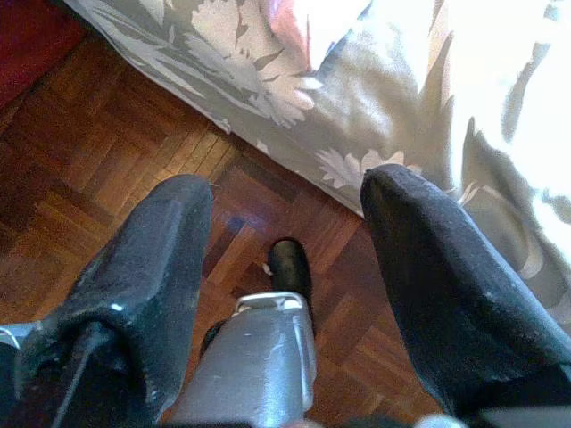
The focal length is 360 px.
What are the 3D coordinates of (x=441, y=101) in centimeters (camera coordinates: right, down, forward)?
(9.8, -6.9, 22.2)

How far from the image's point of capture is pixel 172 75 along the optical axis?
354mm

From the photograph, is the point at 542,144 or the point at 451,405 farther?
the point at 542,144

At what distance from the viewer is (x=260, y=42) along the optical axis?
228 mm

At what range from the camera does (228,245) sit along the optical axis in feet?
2.19

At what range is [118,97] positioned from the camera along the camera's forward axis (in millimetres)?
649

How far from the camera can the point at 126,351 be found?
0.06 m

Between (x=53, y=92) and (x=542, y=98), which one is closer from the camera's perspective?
(x=542, y=98)

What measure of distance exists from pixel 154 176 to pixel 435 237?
652mm

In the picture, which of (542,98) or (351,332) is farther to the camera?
(351,332)

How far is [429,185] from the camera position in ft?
0.26

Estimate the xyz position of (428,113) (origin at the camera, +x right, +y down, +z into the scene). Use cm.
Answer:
(9.2, -6.2, 22.6)

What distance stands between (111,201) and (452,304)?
0.69 meters

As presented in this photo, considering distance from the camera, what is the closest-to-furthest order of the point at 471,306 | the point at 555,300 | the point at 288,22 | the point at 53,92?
the point at 471,306
the point at 288,22
the point at 555,300
the point at 53,92

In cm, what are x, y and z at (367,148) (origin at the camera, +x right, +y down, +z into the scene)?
(6.0, -4.6, 26.0)

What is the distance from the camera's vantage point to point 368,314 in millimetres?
672

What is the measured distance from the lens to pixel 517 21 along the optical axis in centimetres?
21.6

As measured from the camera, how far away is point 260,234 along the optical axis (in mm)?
665

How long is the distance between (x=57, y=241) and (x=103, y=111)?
0.26 meters

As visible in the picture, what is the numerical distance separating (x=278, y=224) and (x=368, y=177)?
56.5 cm

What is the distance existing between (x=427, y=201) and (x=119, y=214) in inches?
26.74

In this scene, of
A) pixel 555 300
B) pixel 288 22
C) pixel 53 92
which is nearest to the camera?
pixel 288 22

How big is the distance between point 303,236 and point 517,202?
0.45 metres
